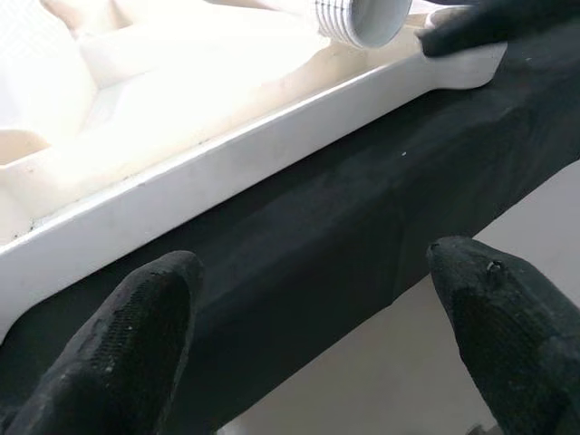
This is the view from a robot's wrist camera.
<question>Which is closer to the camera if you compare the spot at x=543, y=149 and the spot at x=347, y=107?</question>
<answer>the spot at x=347, y=107</answer>
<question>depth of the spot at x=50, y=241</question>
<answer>157 millimetres</answer>
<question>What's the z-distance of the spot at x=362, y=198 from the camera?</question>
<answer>194 millimetres</answer>
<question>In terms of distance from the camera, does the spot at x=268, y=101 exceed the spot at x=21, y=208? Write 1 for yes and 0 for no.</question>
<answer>1</answer>
